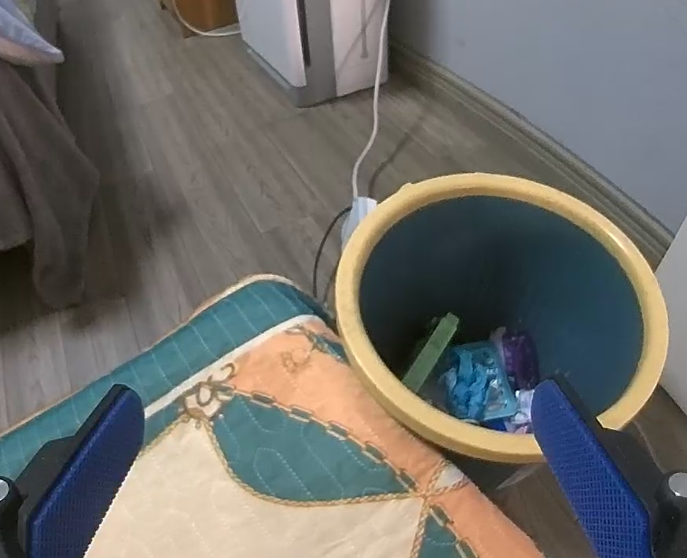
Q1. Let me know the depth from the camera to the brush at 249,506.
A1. There isn't a brush in this view.

